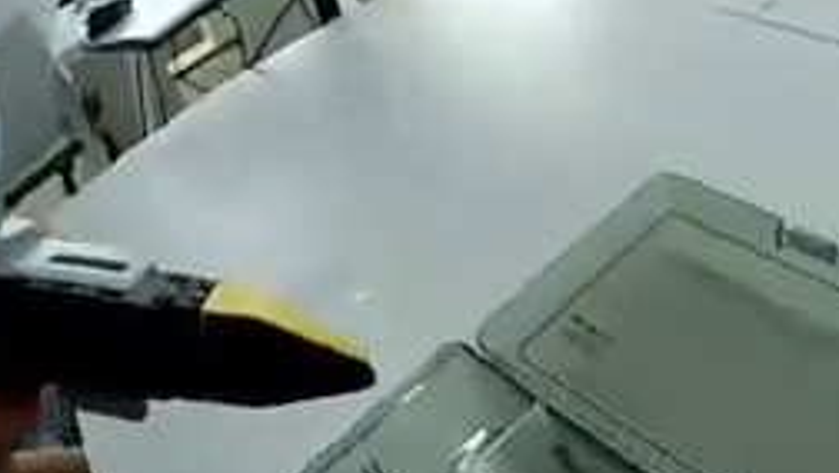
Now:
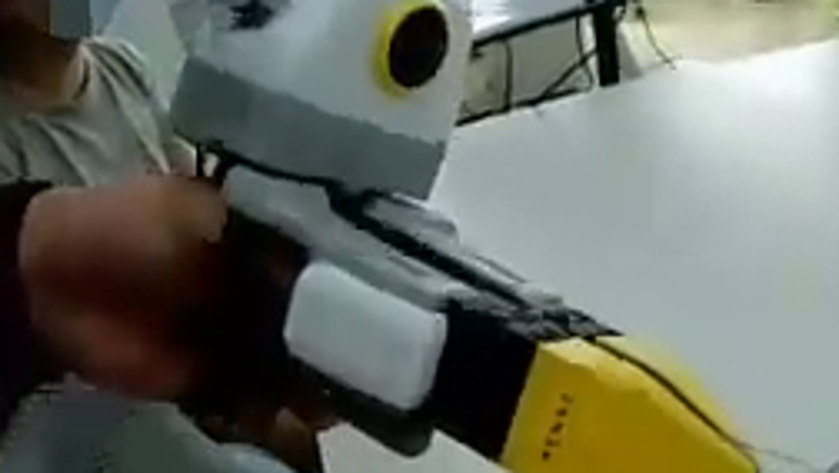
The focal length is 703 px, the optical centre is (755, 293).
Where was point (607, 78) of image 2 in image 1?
[327, 16]
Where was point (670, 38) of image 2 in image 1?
out of view
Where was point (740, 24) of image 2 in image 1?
out of view
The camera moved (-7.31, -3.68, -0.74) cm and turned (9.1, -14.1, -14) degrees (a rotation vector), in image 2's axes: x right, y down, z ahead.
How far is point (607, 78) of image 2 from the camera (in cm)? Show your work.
In image 1: (327, 16)
Lens distortion: too large to triangulate
Estimated depth ≈ 103.6 cm
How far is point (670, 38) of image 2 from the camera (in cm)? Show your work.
In image 1: out of view, so can't triangulate
Estimated depth ≈ 371.7 cm
